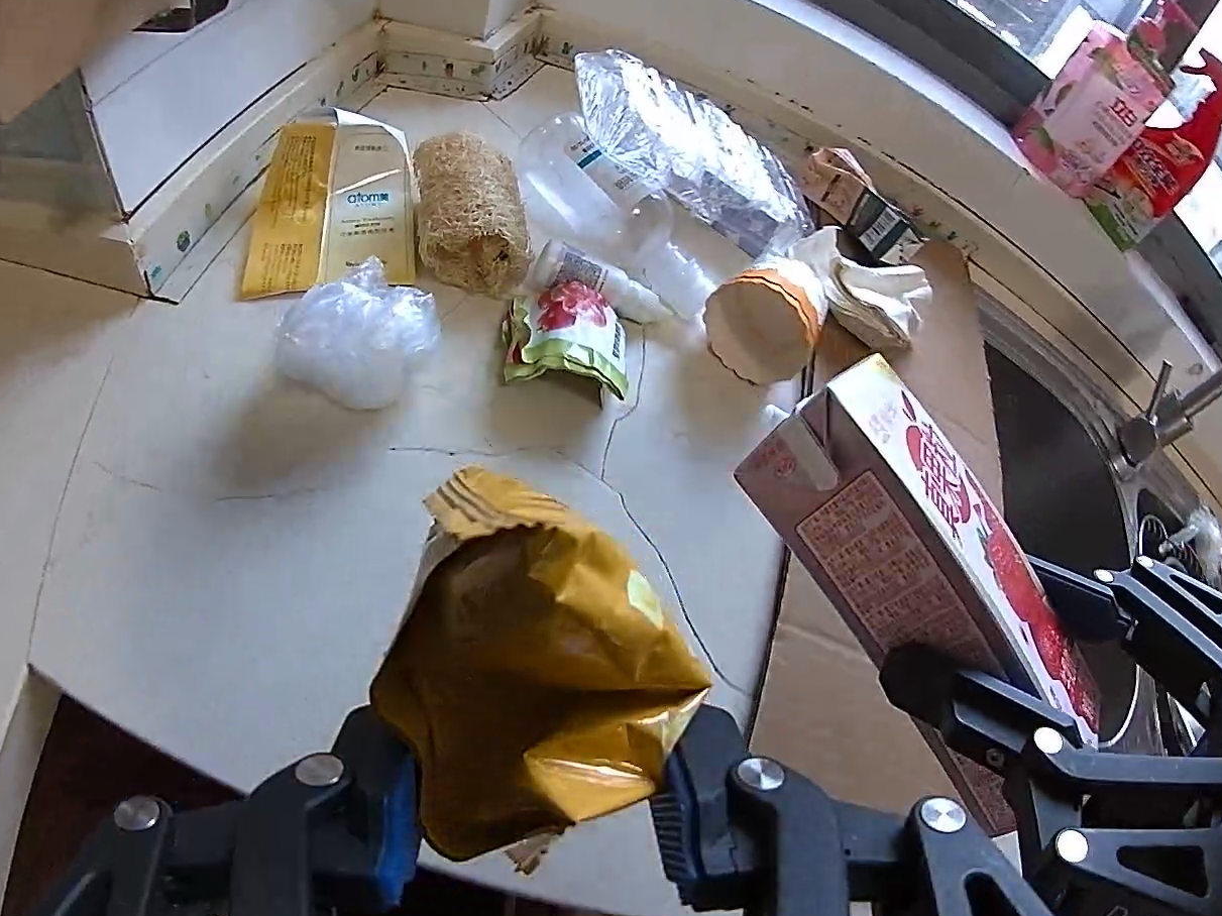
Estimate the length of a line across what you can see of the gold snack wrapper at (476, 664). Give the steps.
True size ≈ 4.5 cm
Endpoints: (374, 707), (655, 592)
Size in pixels = √((655 - 374)² + (707 - 592)²) = 304 px
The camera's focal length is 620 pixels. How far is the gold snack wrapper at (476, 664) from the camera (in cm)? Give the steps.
Depth = focal length · true size / size in pixels = 620 · 4.5 / 304 = 9.2 cm
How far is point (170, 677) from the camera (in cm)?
20.3
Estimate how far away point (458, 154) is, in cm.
28.1
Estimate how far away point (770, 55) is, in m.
0.379
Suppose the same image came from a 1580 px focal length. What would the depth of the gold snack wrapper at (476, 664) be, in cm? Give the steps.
Depth = focal length · true size / size in pixels = 1580 · 4.5 / 304 = 23.4 cm
